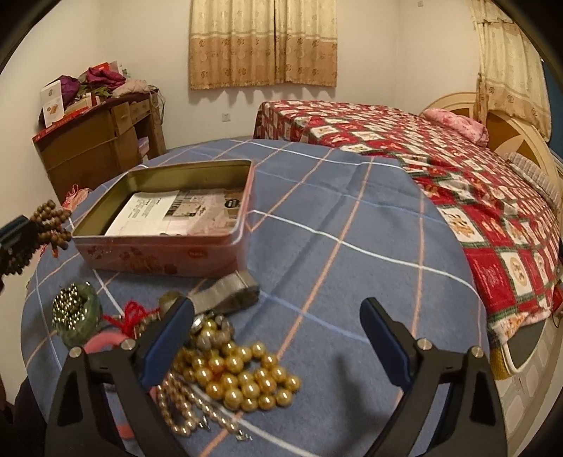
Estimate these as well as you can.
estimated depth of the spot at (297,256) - 0.200 m.
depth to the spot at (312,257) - 0.198 m.
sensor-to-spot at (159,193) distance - 0.289 m.
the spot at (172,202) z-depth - 0.269 m.
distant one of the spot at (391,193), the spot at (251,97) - The spot at (251,97).
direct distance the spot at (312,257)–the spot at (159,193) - 0.244 m.
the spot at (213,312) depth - 0.141 m.
